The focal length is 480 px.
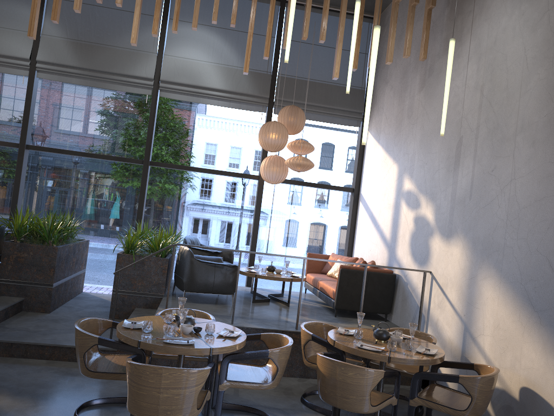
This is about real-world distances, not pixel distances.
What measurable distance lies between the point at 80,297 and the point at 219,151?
18463 mm

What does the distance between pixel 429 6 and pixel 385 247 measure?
347 centimetres

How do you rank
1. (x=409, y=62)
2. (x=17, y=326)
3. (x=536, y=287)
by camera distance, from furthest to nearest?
(x=409, y=62)
(x=17, y=326)
(x=536, y=287)

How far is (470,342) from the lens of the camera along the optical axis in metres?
4.91

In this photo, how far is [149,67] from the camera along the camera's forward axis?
847 cm

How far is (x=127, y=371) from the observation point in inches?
125

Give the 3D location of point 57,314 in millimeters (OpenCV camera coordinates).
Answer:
(-2956, 1436, 6449)

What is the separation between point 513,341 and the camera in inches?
168

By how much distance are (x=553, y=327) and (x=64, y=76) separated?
807 centimetres

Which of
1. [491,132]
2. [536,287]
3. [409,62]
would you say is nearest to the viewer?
[536,287]

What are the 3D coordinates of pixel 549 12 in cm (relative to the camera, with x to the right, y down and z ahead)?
(246, -176, 433)

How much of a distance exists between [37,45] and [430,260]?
23.9ft

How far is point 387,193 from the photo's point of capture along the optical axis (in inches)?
301

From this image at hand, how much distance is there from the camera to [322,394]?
3867 mm

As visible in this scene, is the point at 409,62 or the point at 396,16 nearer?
the point at 396,16

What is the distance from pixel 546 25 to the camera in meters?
4.35

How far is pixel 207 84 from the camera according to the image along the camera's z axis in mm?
8593

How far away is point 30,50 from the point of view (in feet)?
26.8

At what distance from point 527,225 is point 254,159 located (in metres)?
22.2

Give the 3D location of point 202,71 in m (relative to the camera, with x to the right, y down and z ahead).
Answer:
(-1.35, -2.46, 8.63)

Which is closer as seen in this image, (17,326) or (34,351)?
(34,351)

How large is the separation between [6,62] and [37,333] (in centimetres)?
506

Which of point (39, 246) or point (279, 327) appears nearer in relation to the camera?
point (279, 327)
